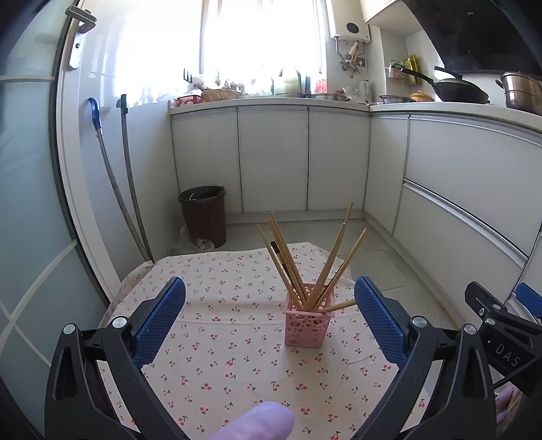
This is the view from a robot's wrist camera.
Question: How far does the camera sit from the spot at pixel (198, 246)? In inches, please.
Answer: 39.8 inches.

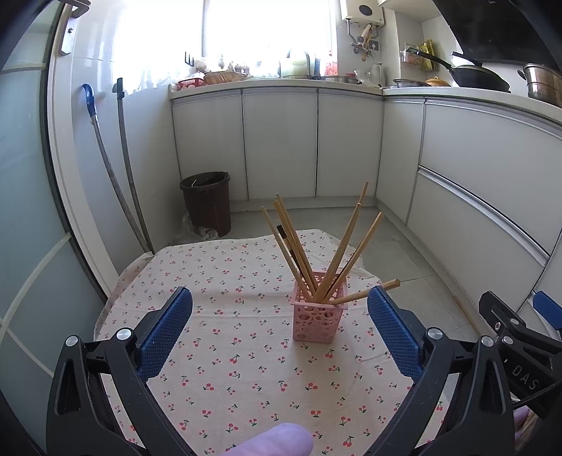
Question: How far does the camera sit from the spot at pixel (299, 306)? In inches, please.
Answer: 10.9 inches.

